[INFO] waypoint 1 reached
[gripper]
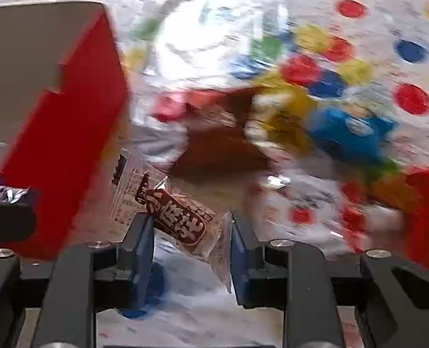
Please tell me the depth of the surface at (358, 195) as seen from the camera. about 12.9 inches
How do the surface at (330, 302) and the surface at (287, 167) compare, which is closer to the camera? the surface at (330, 302)
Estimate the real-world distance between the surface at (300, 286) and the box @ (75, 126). about 11.9 inches
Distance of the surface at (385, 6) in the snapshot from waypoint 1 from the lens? about 20.9 inches
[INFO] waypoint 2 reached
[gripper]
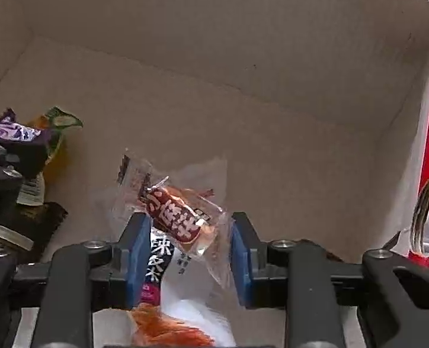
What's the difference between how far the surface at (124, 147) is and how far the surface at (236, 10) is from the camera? about 1.4 inches
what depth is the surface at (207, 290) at about 8.0 inches
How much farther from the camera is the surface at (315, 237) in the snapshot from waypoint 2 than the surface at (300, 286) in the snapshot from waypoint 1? 6.2 inches
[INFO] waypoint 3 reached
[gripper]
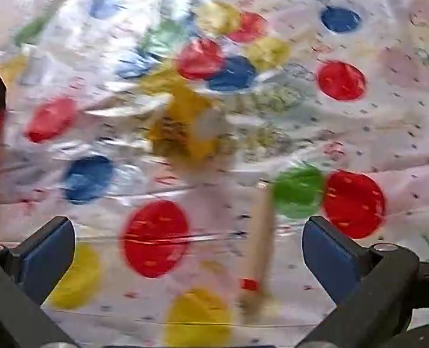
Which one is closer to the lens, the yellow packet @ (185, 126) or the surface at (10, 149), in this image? the yellow packet @ (185, 126)
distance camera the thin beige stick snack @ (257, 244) about 10.3 inches
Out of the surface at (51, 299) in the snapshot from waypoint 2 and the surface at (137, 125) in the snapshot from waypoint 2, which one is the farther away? the surface at (137, 125) in the snapshot from waypoint 2
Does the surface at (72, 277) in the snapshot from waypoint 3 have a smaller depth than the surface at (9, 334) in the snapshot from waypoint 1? no
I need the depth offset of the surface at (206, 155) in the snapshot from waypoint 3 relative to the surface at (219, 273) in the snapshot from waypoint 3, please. about 2.0 inches
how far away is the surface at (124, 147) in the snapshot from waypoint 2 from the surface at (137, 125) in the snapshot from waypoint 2 about 0.7 inches
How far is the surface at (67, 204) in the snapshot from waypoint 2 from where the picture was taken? about 9.8 inches
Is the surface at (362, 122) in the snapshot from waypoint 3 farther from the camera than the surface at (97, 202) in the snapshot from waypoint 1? no
